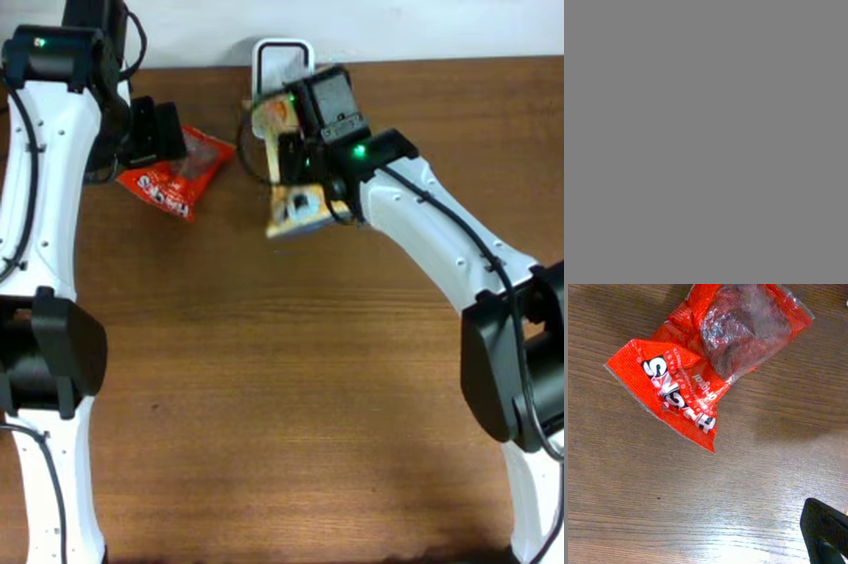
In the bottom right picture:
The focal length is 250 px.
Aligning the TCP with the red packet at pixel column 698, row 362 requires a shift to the right.
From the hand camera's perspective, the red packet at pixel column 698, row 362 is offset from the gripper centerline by 27 mm up.
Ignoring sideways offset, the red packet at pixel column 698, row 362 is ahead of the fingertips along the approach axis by 137 mm.
